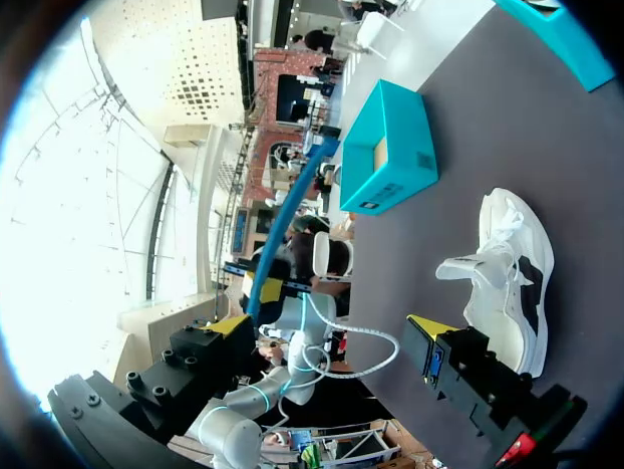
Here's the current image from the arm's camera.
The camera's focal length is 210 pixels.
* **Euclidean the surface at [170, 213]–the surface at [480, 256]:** 905.5 cm.
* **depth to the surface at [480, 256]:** 16.7 cm.
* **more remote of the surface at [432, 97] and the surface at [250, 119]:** The surface at [250, 119].
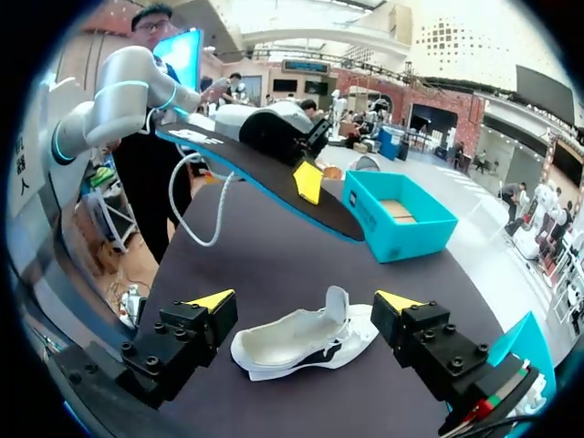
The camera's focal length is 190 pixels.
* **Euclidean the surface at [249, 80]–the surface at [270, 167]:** 749.3 cm.
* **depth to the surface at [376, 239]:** 53.3 cm.
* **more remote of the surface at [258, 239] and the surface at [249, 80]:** The surface at [249, 80].
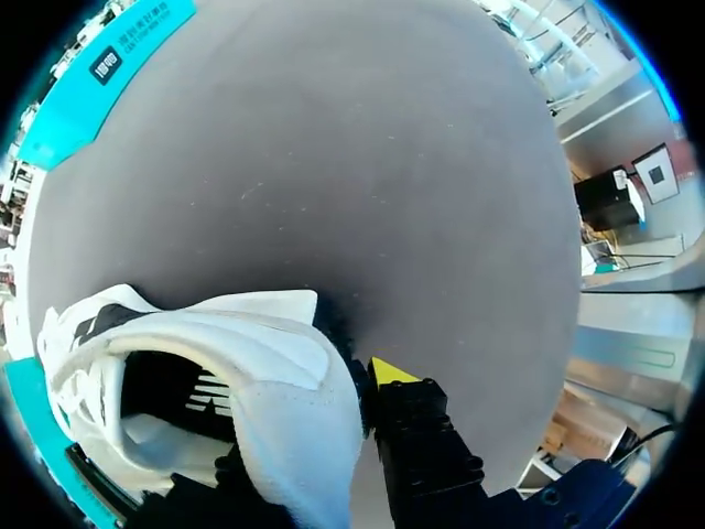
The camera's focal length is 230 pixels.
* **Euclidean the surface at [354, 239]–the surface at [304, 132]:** 8.9 cm.
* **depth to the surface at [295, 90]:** 15.0 cm.
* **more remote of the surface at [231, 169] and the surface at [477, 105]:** The surface at [477, 105].
